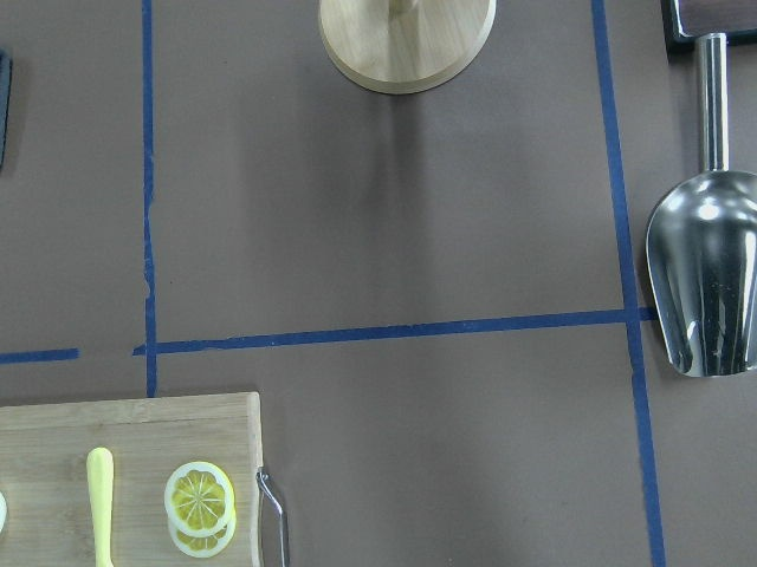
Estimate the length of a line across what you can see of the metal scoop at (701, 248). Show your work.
True size ≈ 23.8 cm
Edges: (701, 38), (701, 376)
Size in the image = 376 - 38 = 338 px
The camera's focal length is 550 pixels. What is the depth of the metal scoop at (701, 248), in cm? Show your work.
Distance from the camera = focal length × true size / size in the image = 550 × 23.8 / 338 = 38.7 cm
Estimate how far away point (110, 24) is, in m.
0.52
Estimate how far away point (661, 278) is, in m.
0.39
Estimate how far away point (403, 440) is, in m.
0.44
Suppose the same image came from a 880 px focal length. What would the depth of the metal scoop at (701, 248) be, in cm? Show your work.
Distance from the camera = focal length × true size / size in the image = 880 × 23.8 / 338 = 62.0 cm
